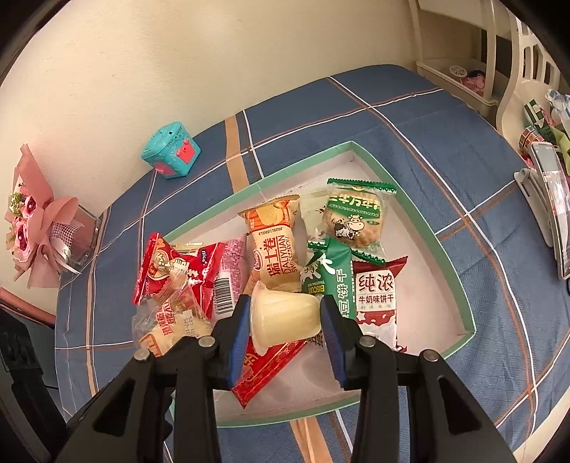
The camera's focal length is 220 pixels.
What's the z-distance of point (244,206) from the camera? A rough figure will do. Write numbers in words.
twenty-seven centimetres
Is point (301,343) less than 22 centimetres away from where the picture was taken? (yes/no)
yes
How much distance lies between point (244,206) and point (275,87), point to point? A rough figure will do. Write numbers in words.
thirty-one centimetres
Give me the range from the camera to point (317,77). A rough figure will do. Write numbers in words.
thirty-seven centimetres
